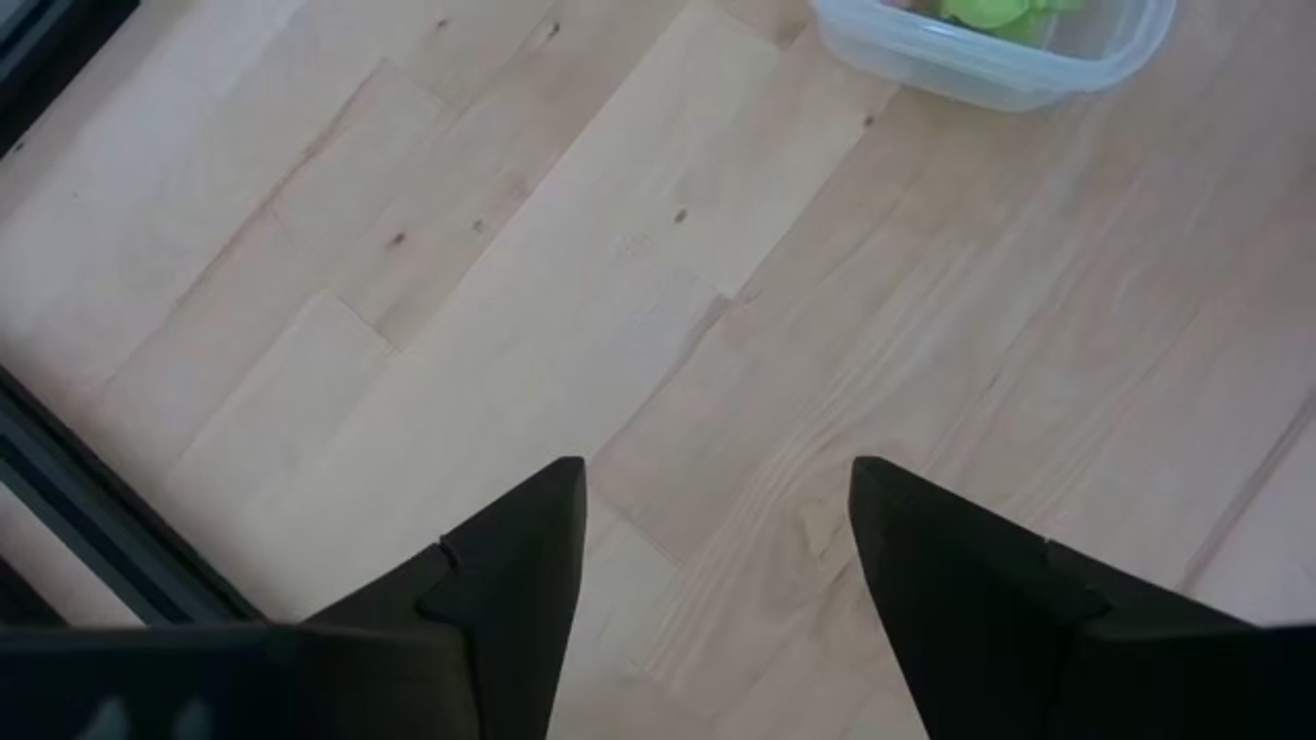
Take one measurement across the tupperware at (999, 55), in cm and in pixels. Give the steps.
Actual size ≈ 10.6 cm
Endpoints: (835, 55), (1152, 55)
Size in the image = 1152 - 835 = 317 px
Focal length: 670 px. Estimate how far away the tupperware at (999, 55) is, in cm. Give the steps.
Distance = focal length × actual size / size in the image = 670 × 10.6 / 317 = 22.4 cm
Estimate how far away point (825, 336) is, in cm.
25.6
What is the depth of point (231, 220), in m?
0.284
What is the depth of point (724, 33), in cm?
27.7
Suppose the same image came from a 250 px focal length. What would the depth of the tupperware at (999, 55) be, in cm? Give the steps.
Distance = focal length × actual size / size in the image = 250 × 10.6 / 317 = 8.4 cm
